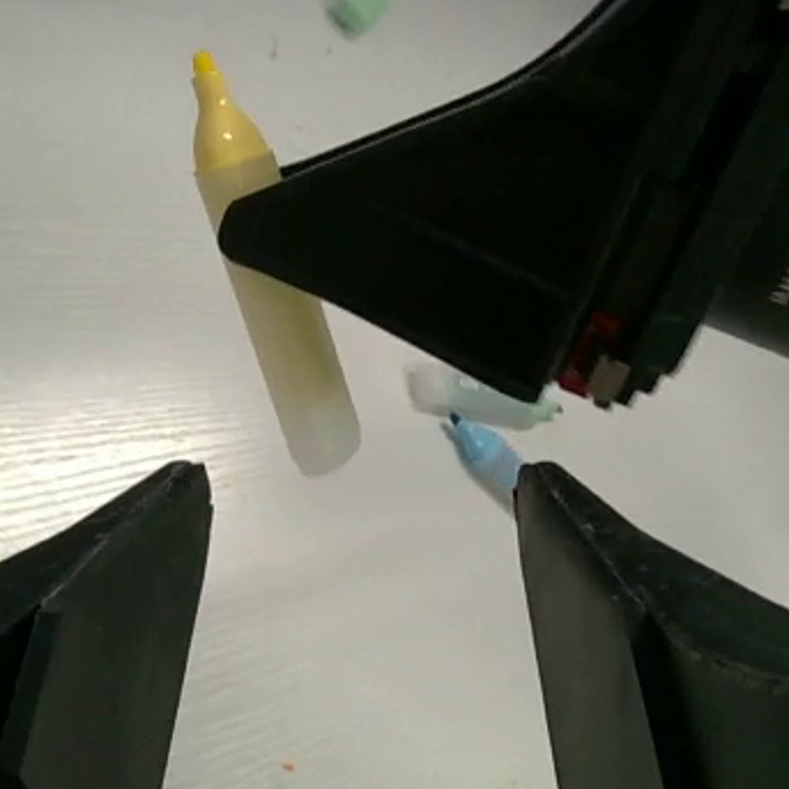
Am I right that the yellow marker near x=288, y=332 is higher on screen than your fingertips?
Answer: Yes.
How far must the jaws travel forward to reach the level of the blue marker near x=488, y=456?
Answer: 18.3 centimeters.
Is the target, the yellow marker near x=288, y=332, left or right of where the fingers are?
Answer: Left.
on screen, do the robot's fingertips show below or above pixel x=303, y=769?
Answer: Above.
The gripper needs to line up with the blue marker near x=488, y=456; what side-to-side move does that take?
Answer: Right: 5.5 centimeters.
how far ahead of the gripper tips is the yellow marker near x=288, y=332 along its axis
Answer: 5.8 centimeters.
